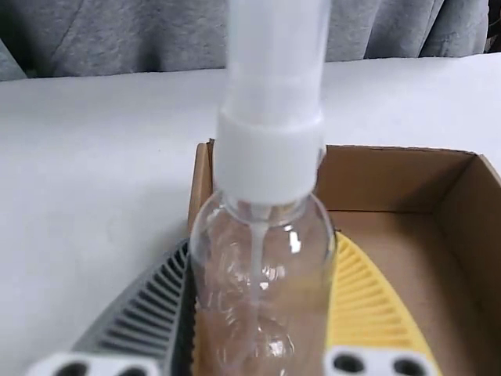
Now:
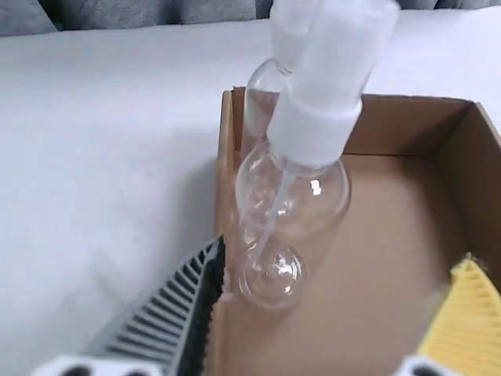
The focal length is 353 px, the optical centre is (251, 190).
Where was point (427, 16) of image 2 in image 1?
[411, 63]
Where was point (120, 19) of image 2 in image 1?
[94, 66]
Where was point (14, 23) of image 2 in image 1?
out of view
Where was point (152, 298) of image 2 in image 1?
on the gripper
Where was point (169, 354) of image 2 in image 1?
on the gripper
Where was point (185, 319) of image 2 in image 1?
on the gripper
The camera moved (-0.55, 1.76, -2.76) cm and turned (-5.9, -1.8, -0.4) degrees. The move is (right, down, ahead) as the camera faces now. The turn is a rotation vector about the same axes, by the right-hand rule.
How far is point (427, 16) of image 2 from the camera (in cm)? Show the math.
Same point in image 1: (411, 63)
Lens distortion: small
Corrected for the turn = (411, 63) rotated by (5.9, 1.8, 0.4) degrees = (433, 19)
Disparity in x = 433 - 427 = 6 px, too small to triangulate
Depth by eye ≈ 40.7 cm
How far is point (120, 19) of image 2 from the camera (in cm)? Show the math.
Same point in image 1: (94, 66)
Lens distortion: small
Corrected for the turn = (94, 66) rotated by (5.9, 1.8, 0.4) degrees = (102, 24)
Disparity in x = 102 - 120 = -18 px
Pixels from centre = 102 - 251 = -149 px
Depth = (focal length × move right - pixels from centre × move ahead) / disparity = (353 × (-0.55) - (-149) × (-2.76)) / (-18) = (-194.15 - 411.24) / (-18) = -605.39 / (-18) = 33.6 cm
